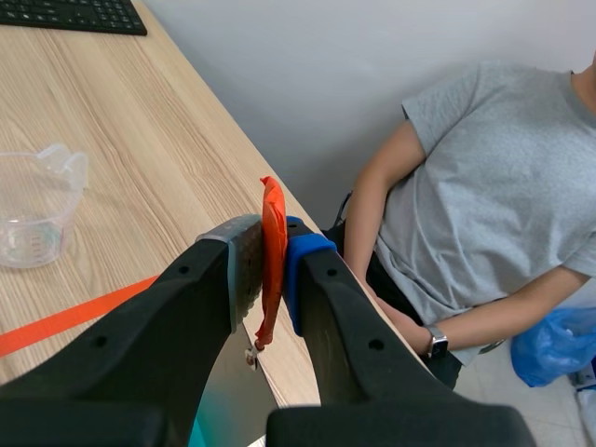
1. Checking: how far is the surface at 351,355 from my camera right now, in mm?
About 64 mm.
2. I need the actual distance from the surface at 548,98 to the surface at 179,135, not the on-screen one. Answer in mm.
It's about 671 mm.
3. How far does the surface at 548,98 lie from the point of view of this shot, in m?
Looks like 0.675 m.
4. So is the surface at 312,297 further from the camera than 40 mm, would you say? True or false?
true
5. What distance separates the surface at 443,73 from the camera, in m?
Maybe 0.836 m.
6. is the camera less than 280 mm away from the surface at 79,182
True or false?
false
